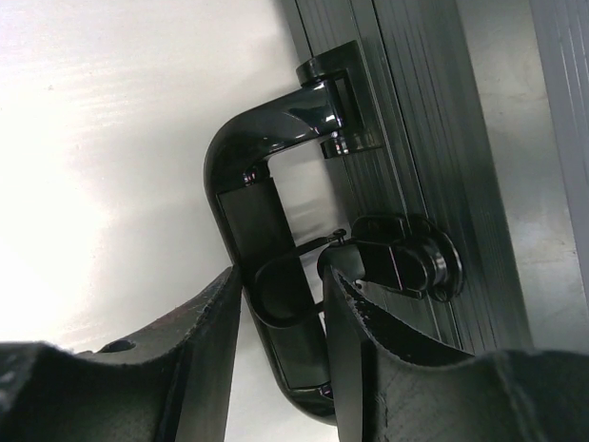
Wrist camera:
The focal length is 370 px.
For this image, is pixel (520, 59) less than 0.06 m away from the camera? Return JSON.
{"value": false}
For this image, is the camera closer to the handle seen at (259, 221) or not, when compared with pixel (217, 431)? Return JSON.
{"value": false}
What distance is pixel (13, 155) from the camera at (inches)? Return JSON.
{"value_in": 4.9}
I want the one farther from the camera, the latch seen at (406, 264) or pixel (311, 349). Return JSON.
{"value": "pixel (311, 349)"}
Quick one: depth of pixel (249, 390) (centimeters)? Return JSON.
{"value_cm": 16.4}
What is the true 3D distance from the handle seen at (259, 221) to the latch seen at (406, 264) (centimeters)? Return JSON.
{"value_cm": 5.6}
